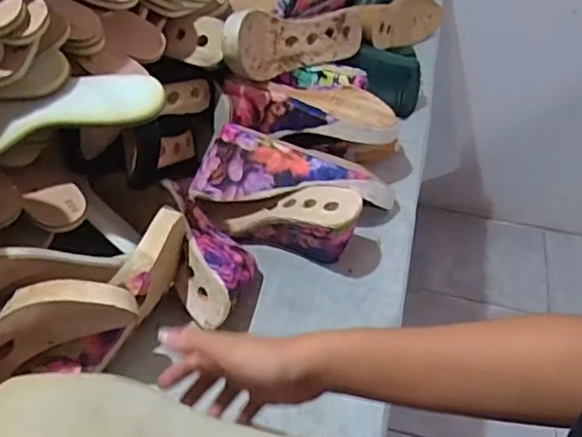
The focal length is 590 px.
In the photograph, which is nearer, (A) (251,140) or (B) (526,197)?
(A) (251,140)

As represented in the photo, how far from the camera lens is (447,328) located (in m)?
0.406

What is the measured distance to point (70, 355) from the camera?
0.568 metres

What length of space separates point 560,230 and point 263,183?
1359 mm

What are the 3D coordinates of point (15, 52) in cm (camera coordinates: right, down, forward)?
(-24.0, -14.4, 51.8)

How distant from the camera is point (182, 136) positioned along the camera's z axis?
72.8 cm

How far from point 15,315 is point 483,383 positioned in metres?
0.384

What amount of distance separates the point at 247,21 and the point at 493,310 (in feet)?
3.794

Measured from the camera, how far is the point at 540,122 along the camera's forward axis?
1.586 m

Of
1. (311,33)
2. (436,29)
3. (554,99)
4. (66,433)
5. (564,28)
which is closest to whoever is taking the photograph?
(66,433)

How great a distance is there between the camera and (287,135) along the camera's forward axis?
0.727 metres

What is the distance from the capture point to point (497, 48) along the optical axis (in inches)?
58.79

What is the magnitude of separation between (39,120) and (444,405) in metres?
0.420

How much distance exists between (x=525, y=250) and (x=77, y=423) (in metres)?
1.578

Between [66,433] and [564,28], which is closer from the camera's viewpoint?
[66,433]

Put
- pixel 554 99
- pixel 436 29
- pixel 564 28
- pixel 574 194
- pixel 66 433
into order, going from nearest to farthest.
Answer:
pixel 66 433 → pixel 436 29 → pixel 564 28 → pixel 554 99 → pixel 574 194

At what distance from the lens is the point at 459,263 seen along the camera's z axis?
67.21 inches

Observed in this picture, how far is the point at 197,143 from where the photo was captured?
771 millimetres

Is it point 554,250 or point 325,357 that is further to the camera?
point 554,250

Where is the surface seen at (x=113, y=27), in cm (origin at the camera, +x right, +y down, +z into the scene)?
(-19.0, -20.5, 63.5)

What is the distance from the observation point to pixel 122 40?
64.3 centimetres

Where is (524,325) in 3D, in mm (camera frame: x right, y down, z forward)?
(158, 72, 396)

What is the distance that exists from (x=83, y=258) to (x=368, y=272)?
31.4cm
